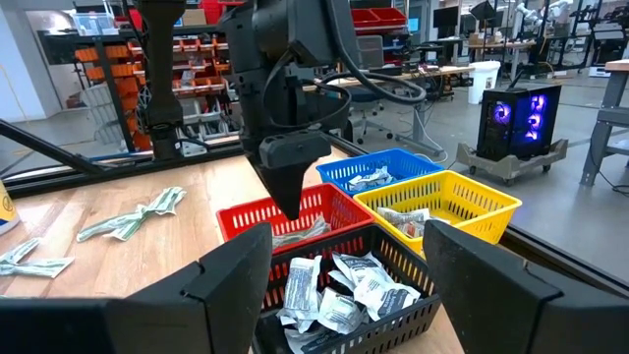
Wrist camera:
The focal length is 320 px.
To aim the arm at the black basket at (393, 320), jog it 4.7 centimeters right and 12.5 centimeters down.
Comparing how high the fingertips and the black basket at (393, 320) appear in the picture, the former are higher.
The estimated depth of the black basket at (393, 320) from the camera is 23.6 centimeters.
